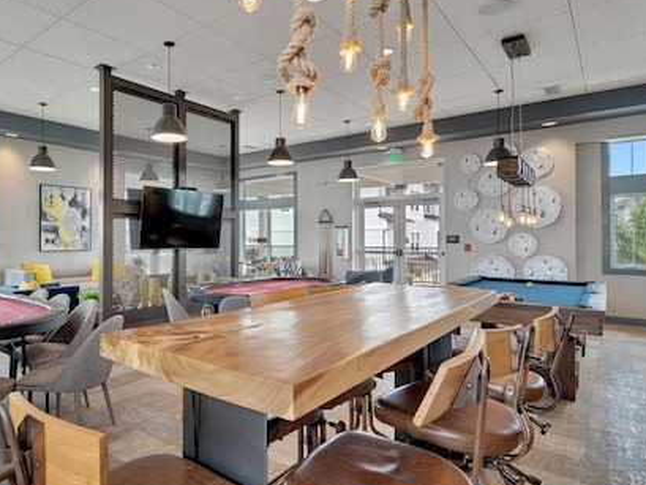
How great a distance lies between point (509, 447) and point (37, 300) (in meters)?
3.73

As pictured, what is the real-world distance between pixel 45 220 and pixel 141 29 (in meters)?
5.50

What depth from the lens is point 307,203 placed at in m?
10.4

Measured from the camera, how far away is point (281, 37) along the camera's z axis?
475 cm

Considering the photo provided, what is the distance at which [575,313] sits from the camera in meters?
3.71

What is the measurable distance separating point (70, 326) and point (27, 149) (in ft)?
19.7

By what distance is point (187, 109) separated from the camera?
6090 millimetres

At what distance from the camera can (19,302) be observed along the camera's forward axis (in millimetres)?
3580

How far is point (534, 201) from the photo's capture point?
7.96m

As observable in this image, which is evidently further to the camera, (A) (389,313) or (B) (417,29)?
(B) (417,29)

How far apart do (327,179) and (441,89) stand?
3918 millimetres

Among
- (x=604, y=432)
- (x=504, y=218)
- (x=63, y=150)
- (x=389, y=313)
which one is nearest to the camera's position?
(x=389, y=313)

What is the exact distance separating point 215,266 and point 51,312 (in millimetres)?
3987

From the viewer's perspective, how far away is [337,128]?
8.66 metres

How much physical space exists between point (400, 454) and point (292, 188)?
9671 mm

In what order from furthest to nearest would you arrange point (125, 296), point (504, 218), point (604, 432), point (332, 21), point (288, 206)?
point (288, 206) > point (504, 218) > point (125, 296) > point (332, 21) > point (604, 432)

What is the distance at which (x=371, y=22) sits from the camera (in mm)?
4554

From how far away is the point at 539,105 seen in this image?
24.5 ft

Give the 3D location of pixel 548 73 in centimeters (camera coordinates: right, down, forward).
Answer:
(281, -213, 619)

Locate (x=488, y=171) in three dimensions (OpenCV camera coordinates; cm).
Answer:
(285, -123, 834)

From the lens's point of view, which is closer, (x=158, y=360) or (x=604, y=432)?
(x=158, y=360)

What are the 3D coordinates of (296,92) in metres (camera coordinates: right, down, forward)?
(-0.10, -0.52, 1.57)
